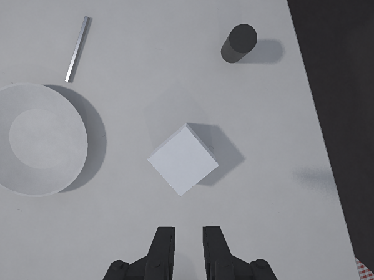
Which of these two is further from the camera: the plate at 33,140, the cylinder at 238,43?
plate
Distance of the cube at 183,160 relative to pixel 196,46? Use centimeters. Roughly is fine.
14
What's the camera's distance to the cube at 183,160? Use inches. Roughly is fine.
11
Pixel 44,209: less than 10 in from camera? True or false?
False
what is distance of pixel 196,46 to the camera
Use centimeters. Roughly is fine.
32
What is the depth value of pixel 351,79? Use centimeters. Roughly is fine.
77
